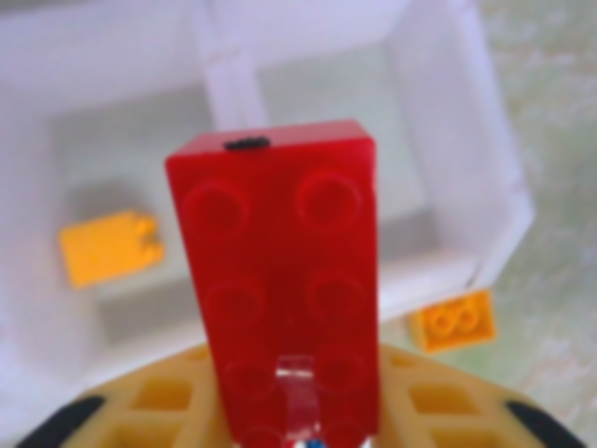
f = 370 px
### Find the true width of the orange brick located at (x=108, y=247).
3.1 cm

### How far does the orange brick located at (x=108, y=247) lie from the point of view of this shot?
19.1 cm

